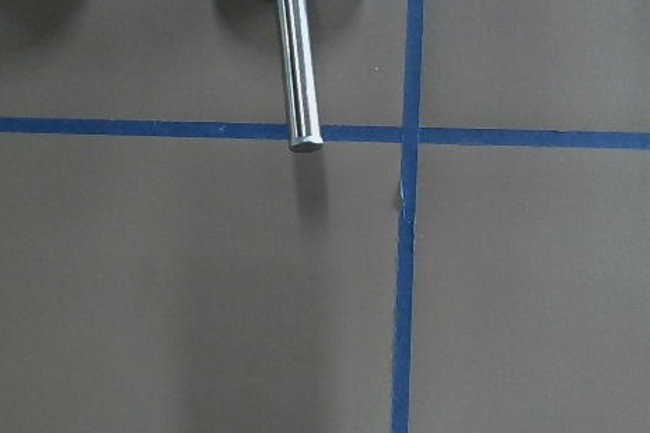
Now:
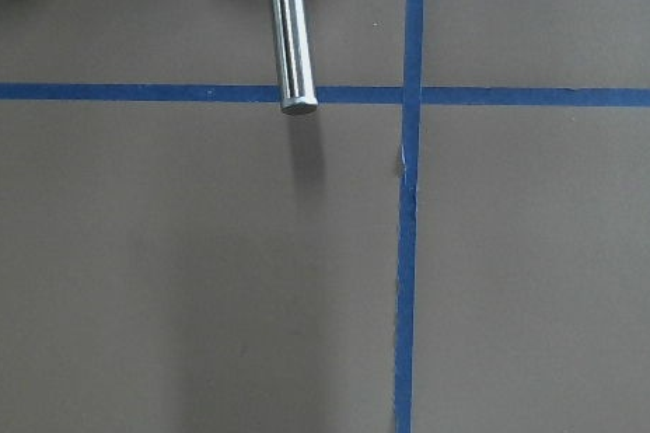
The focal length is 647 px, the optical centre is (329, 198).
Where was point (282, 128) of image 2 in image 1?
[288, 163]
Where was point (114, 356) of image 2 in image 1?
[123, 379]
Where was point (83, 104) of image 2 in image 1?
[100, 139]
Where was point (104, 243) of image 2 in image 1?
[117, 270]
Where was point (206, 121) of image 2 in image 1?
[217, 156]
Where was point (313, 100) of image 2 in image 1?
[318, 139]
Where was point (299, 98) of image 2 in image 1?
[306, 138]
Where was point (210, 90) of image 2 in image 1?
[221, 127]
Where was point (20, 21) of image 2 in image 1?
[42, 60]
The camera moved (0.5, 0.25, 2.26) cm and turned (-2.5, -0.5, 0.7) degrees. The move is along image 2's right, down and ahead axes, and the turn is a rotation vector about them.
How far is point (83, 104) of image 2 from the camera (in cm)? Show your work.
In image 1: (100, 139)
Lens distortion: small
With the camera's turn undone = (100, 139) rotated by (2.5, 0.5, -0.7) degrees = (104, 113)
Disparity in x = 104 - 83 = 21 px
Pixels from centre = 104 - 329 = -225 px
Depth = (focal length * move right - pixels from centre * move ahead) / disparity = (647 * 0.5 - (-225) * 2.26) / 21 = (323.5 - (-508.5)) / 21 = 832 / 21 = 39.6 cm
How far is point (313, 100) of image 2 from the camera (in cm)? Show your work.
In image 1: (318, 139)
Lens distortion: small
With the camera's turn undone = (318, 139) rotated by (2.5, 0.5, -0.7) degrees = (323, 111)
Disparity in y = 111 - 100 = 11 px
Pixels from centre = 111 - 198 = -87 px
Depth = (focal length * move down - pixels from centre * move ahead) / disparity = (647 * 0.25 - (-87) * 2.26) / 11 = (161.75 - (-196.62)) / 11 = 358.37 / 11 = 32.6 cm
